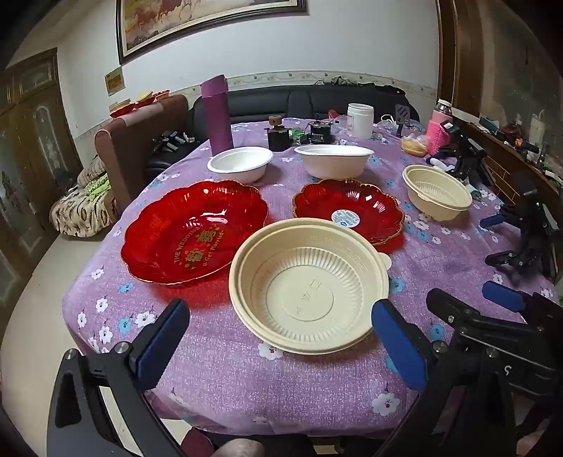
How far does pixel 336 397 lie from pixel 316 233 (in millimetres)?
168

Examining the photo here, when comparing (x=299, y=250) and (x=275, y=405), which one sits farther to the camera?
(x=299, y=250)

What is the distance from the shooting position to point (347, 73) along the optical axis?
1.360 meters

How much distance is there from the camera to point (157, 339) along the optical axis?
70mm

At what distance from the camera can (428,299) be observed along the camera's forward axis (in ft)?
0.443

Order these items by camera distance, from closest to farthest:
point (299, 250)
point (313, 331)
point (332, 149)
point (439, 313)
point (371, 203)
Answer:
point (439, 313)
point (313, 331)
point (299, 250)
point (371, 203)
point (332, 149)

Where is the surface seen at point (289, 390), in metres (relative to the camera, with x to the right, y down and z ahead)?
(0.007, 0.126, 0.145)

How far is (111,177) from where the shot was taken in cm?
108.2

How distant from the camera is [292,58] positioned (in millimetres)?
1333

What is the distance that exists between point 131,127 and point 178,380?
150.7 centimetres

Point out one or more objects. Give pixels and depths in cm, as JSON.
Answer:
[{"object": "cream ribbed bowl", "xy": [310, 285], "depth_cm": 23.1}, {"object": "white jar", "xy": [359, 119], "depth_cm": 55.2}, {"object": "large red plate", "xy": [193, 229], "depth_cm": 30.9}, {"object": "smaller red plate", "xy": [348, 208], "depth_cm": 33.1}, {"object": "purple flask", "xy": [216, 112], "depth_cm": 45.8}]

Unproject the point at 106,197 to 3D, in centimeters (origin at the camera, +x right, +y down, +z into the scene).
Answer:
(-133.3, -29.9, 123.4)

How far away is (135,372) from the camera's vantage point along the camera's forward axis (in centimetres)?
5.2

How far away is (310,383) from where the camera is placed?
148 mm

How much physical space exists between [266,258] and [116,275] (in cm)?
22.5

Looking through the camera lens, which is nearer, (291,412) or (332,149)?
(291,412)

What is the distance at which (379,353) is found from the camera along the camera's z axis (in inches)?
6.39

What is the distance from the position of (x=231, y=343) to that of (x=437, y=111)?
0.732m
